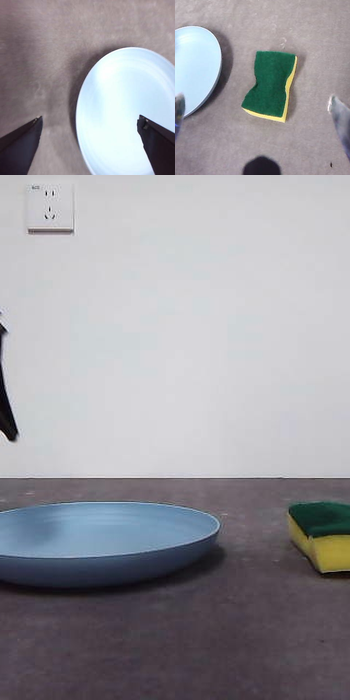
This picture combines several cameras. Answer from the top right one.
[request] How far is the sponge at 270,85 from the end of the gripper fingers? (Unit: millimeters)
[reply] 194
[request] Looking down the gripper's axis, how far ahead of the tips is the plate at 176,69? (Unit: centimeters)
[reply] 29.4
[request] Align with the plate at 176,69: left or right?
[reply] left
